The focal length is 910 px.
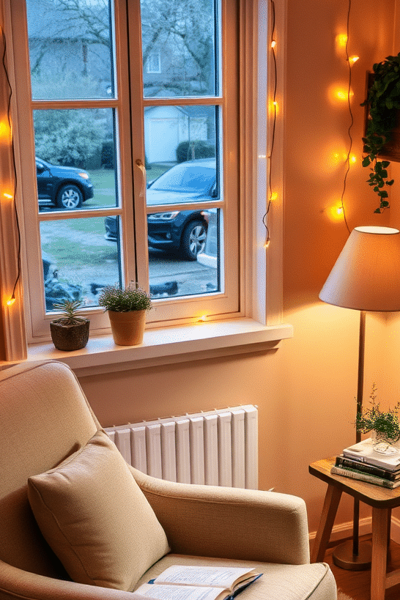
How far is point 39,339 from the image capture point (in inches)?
129

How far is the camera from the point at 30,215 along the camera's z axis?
3.16 meters

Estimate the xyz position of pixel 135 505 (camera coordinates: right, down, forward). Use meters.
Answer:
(-0.19, 0.61, 2.66)

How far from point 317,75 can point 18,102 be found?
1091mm

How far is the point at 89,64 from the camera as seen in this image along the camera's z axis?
10.5ft

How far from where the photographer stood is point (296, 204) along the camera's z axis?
136 inches

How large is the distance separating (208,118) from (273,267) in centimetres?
60

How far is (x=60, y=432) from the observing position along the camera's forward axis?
2699 millimetres

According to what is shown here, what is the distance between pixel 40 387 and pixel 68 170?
86 cm

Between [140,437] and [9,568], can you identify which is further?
[140,437]

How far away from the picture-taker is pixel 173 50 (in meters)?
3.31

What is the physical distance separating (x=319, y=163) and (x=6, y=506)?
1.77 meters

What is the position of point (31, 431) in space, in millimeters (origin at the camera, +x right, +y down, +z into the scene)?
(-482, 378, 2604)

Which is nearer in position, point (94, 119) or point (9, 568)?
point (9, 568)

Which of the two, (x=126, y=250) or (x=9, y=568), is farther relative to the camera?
(x=126, y=250)

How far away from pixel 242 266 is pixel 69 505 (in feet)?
4.65

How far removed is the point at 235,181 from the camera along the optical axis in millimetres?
3483

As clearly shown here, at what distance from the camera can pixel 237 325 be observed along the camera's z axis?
3.49m

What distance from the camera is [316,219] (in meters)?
3.50

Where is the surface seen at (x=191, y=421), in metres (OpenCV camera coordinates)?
(-0.03, 0.44, 3.29)

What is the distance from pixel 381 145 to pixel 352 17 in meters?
0.49
